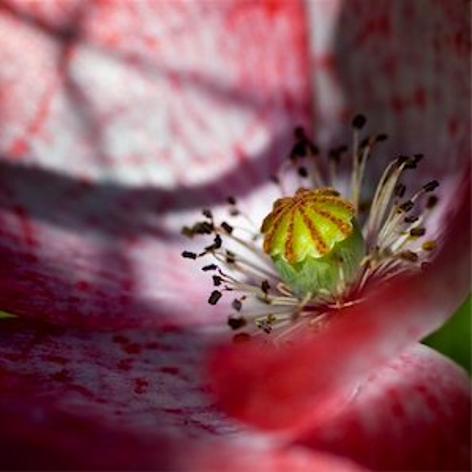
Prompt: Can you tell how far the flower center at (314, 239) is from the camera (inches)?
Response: Looks like 8.0 inches.

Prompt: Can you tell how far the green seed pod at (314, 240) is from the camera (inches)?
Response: Looks like 8.0 inches.

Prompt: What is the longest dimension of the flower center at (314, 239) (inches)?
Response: About 0.9 inches.

